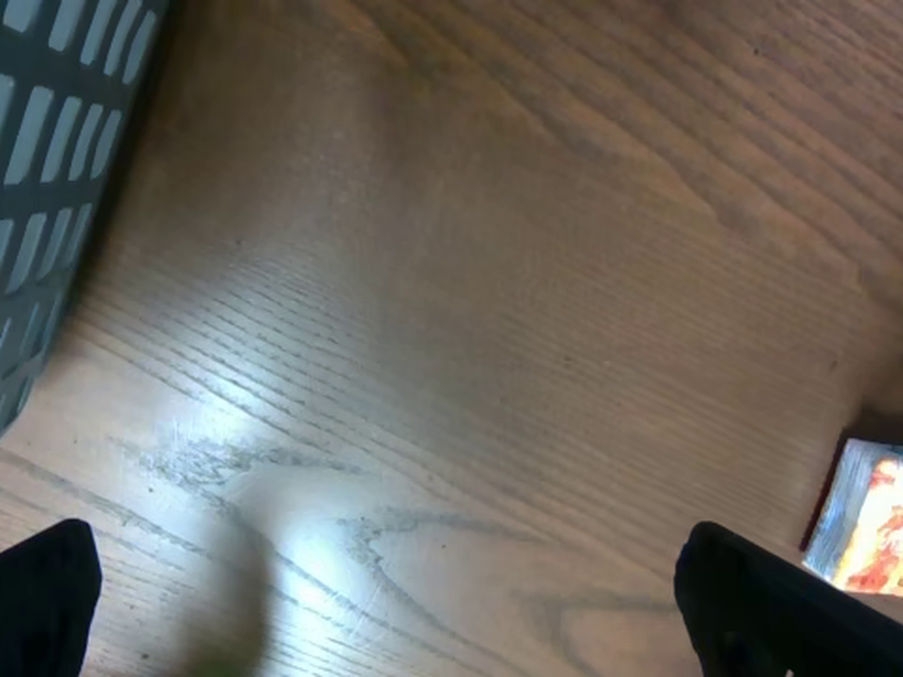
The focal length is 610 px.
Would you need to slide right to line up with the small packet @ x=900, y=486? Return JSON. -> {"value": true}
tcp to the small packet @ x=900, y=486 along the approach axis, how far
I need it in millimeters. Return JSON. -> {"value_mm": 163}
